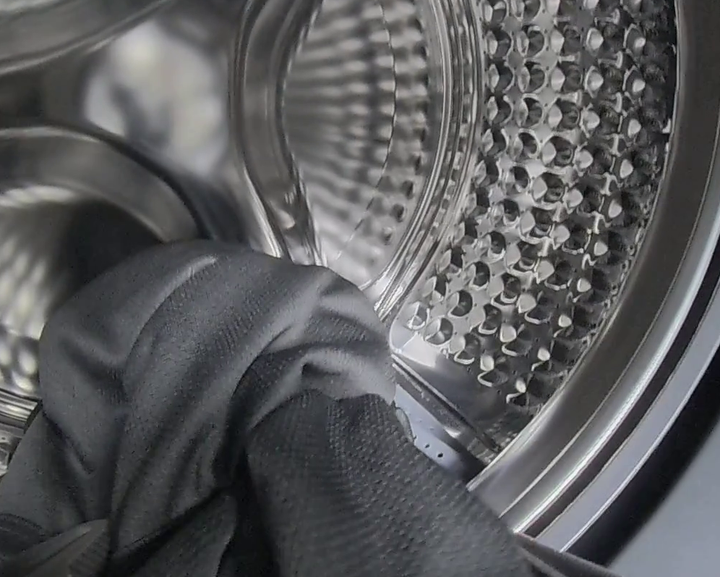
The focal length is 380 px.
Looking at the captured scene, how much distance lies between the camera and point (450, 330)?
0.296 m

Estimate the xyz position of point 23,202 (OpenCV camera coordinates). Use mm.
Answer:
(-186, -57, 160)

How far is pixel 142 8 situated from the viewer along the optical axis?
15.0 centimetres

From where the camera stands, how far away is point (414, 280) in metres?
0.333

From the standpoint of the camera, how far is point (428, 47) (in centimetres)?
30.5

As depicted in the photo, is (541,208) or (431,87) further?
(431,87)

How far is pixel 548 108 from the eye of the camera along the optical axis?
0.818ft

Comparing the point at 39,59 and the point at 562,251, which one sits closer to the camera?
the point at 39,59

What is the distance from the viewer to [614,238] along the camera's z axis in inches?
8.74

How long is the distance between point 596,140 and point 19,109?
13.32 inches

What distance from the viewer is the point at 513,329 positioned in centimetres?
26.2

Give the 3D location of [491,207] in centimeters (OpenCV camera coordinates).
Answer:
(10.5, -6.5, 29.9)

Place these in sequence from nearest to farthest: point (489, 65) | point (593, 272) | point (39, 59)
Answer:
point (39, 59) < point (593, 272) < point (489, 65)

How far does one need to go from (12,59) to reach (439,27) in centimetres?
30.6

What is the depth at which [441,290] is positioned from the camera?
0.314m

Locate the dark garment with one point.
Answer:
[289, 482]

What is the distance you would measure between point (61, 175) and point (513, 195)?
0.301 metres

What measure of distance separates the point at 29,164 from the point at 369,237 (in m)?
0.252

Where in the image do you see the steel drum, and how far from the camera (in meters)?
(520, 74), 0.259 meters
